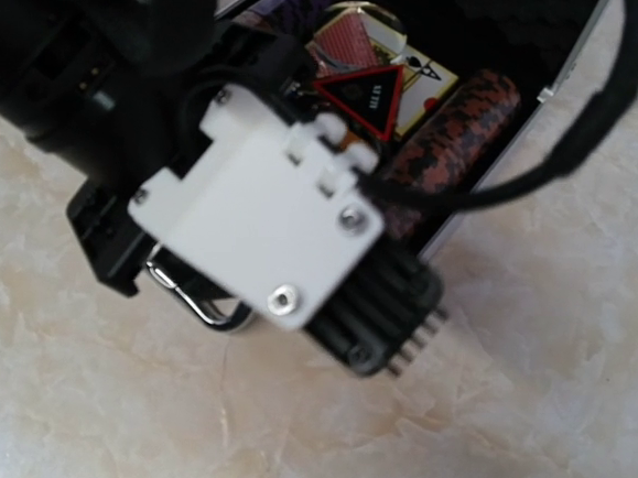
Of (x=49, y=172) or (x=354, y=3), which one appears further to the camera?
(x=354, y=3)

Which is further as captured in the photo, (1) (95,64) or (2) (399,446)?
(2) (399,446)

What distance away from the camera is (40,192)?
12.77 inches

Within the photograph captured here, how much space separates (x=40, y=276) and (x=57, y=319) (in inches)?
1.15

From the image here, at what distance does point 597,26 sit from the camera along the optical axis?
0.427 metres

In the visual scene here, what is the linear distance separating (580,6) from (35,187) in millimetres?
337

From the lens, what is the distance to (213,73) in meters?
0.167

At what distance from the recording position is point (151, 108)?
6.27 inches

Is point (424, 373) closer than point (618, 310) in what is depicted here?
Yes

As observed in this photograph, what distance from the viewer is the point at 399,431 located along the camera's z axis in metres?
0.281

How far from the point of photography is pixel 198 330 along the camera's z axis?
11.64 inches

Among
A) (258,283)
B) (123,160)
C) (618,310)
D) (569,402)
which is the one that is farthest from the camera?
(618,310)

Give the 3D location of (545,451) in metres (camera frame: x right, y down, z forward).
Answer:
(0.122, 0.114, 0.280)

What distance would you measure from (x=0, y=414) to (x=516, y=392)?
27.8 centimetres

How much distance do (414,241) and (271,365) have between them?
99mm

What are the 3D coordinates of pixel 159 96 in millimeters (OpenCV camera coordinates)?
(-47, -42, 160)

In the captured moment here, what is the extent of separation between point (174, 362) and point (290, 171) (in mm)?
178

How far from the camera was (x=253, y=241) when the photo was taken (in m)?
0.144

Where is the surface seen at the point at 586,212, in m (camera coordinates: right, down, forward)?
(0.175, -0.018, 0.347)

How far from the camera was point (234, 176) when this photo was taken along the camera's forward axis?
0.152 metres

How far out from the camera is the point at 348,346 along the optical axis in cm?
13.3

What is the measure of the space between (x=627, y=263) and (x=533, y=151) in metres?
0.097

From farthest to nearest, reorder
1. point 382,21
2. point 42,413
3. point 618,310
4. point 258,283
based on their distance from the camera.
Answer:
point 382,21 → point 618,310 → point 42,413 → point 258,283
